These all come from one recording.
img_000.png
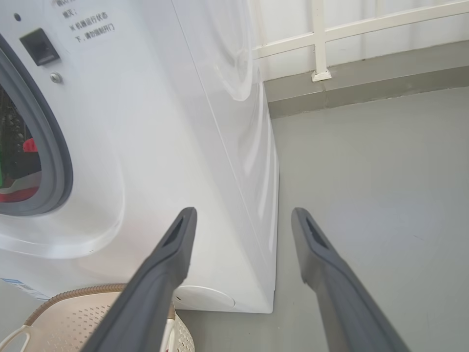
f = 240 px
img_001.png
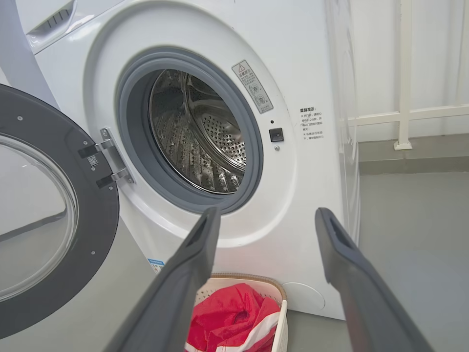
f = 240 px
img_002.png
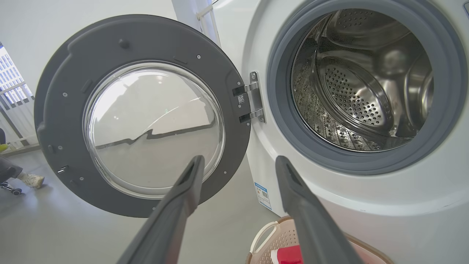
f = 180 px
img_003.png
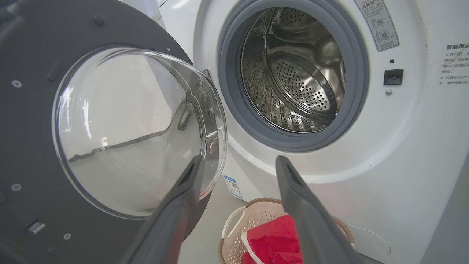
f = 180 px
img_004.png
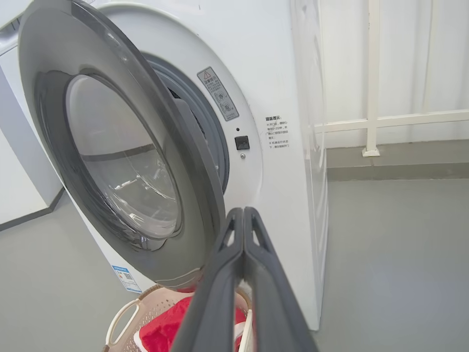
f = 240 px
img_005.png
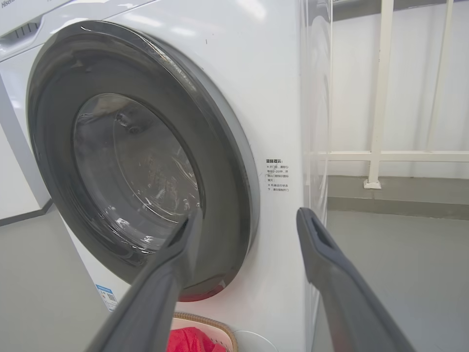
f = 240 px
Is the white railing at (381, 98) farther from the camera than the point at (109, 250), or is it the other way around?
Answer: the white railing at (381, 98)
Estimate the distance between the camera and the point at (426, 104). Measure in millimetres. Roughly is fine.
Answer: 841 millimetres
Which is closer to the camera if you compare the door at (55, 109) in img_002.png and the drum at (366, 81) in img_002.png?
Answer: the door
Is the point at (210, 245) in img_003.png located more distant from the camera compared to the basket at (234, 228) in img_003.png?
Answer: yes
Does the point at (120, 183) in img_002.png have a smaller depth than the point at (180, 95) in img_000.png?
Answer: no
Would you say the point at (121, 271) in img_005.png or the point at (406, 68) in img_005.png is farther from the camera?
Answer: the point at (406, 68) in img_005.png
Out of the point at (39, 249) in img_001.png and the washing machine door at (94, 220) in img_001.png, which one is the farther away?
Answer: the washing machine door at (94, 220) in img_001.png
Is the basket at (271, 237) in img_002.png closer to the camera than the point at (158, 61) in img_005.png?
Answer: no
